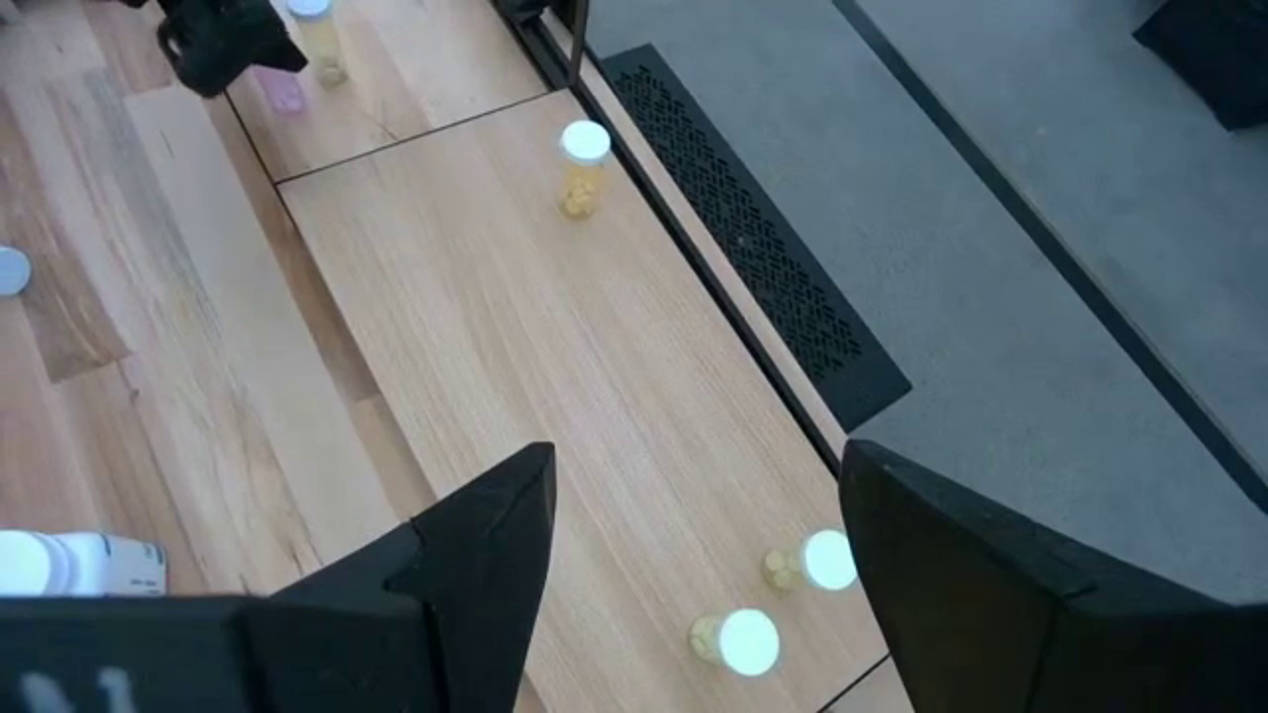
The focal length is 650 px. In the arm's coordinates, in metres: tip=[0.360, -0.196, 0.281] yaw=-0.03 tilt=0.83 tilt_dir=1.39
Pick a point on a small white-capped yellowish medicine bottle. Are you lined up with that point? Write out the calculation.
Small white-capped yellowish medicine bottle: at (583, 141)
Where the gripper would land if lowered straight down: (584, 609)
Offset right in the picture ≈ -0.017 m
Offset up in the picture ≈ 0.235 m
Picture right, in the arm's axes = (cos(yaw), sin(yaw)) = (cos(-0.03), sin(-0.03)) = (1.000, -0.030)
Picture up, in the arm's axes = (-sin(yaw), cos(yaw)) = (0.030, 1.000)
Move = offset right × picture right + offset up × picture up = -0.017 × (1.000, -0.030) + 0.235 × (0.030, 1.000) = (-0.010, 0.236) m
New position = tip + move = (0.360, -0.196) + (-0.010, 0.236) = (0.350, 0.040) m
Distance to move = √((-0.010)² + 0.236²) = 0.236 m
Lined up (within 0.02 m)? 0.236 ≥ 0.02, so no
